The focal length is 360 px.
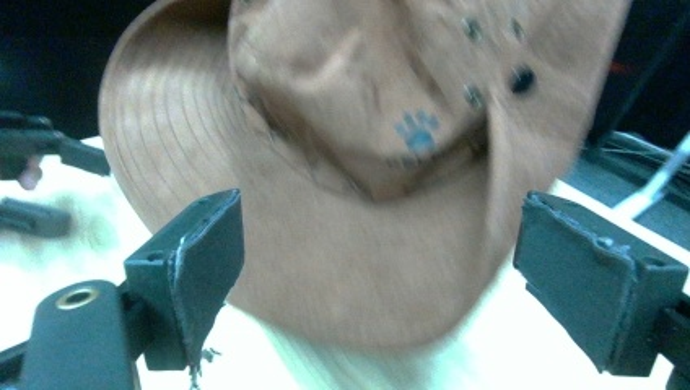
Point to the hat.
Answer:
[342,244]

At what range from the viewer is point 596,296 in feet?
0.23

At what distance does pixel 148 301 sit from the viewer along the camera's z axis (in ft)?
0.21

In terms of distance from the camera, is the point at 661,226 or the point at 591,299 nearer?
the point at 591,299

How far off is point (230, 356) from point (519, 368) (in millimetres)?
215

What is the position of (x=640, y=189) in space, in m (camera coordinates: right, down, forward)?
(1.226, -0.022, 1.454)

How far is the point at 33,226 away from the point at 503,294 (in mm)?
396

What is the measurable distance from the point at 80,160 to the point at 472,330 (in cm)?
36.9

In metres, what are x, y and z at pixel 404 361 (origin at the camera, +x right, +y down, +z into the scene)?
(0.045, 0.124, 0.262)

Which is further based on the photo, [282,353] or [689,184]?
[689,184]

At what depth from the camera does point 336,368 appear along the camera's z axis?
0.834ft

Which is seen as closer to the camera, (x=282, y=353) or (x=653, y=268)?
(x=653, y=268)

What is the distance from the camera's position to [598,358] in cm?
6.9

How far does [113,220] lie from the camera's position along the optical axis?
1.126 ft

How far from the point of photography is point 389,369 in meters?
0.26

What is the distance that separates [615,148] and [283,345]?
1.91m

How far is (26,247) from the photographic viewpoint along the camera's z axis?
30.7 centimetres

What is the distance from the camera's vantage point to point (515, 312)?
299 mm
